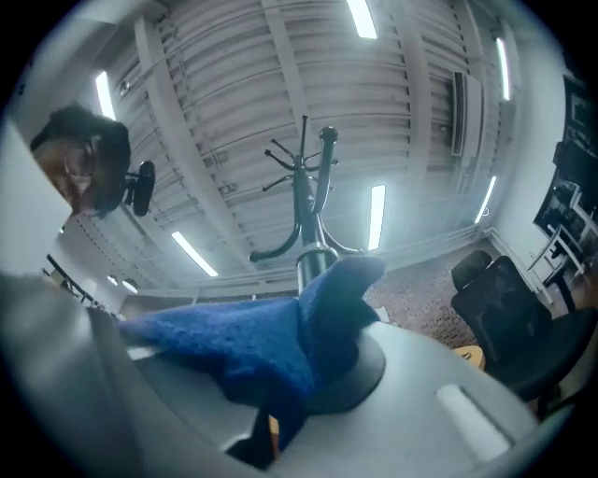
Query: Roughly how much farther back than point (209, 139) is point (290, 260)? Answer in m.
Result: 1.78 m
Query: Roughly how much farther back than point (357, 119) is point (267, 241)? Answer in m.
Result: 1.36 m
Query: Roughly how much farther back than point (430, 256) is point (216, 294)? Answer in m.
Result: 0.54 m
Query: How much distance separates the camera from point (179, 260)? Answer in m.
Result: 2.90 m
